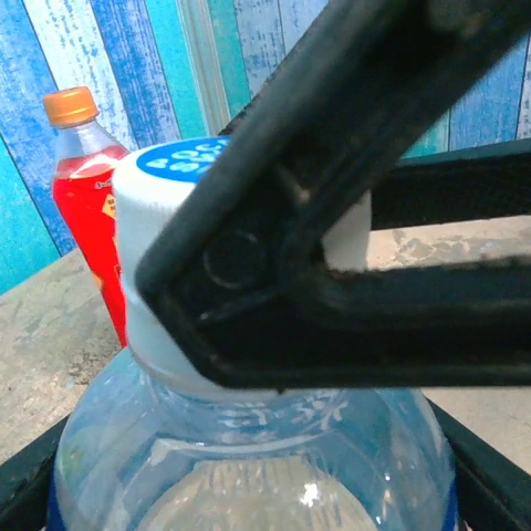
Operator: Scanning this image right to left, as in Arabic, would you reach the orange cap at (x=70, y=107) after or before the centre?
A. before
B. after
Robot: B.
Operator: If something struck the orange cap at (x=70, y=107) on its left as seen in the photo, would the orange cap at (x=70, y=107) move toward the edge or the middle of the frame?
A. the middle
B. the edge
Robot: A.
